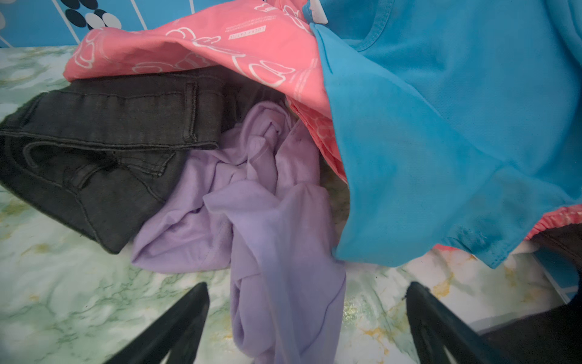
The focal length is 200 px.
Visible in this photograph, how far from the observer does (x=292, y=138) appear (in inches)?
7.98

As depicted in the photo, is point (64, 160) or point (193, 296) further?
point (64, 160)

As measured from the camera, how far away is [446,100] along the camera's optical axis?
0.548ft

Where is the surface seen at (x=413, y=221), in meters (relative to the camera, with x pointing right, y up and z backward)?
(0.072, -0.028, -0.136)

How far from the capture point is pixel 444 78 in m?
0.166

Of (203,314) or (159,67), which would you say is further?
(159,67)

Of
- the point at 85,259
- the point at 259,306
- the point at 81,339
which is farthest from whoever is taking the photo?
the point at 85,259

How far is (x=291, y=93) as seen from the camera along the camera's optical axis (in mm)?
128

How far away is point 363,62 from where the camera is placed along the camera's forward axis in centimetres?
13.5

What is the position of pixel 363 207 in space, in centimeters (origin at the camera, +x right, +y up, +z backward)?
(3.5, -1.8, -12.4)

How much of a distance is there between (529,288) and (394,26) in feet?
0.900

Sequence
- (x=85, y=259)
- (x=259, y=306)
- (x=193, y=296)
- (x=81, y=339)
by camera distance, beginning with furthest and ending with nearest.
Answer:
(x=85, y=259) > (x=81, y=339) > (x=259, y=306) > (x=193, y=296)

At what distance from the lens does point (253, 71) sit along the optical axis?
0.423 ft

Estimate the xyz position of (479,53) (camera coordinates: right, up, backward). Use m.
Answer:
(0.134, 0.090, -0.158)

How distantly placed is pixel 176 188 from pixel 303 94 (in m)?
0.156

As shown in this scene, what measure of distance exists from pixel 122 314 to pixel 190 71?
211 mm

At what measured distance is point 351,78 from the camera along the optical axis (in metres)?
0.122

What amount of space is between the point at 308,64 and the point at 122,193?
20.3 centimetres

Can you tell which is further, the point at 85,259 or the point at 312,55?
the point at 85,259

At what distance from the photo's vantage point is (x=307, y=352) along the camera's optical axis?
0.119 meters

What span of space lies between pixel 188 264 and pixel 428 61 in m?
0.265

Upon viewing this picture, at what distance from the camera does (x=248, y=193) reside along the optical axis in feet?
0.505

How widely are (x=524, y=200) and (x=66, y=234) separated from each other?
0.384 meters
